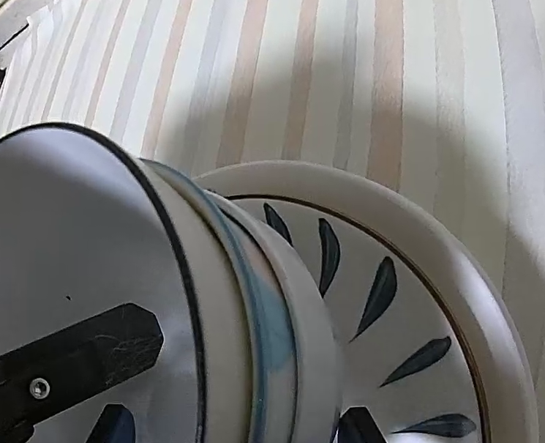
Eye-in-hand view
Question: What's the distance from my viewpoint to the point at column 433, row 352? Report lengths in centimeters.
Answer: 11.6 centimeters

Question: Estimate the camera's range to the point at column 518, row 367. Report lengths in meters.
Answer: 0.103 meters

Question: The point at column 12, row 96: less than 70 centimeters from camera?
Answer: Yes

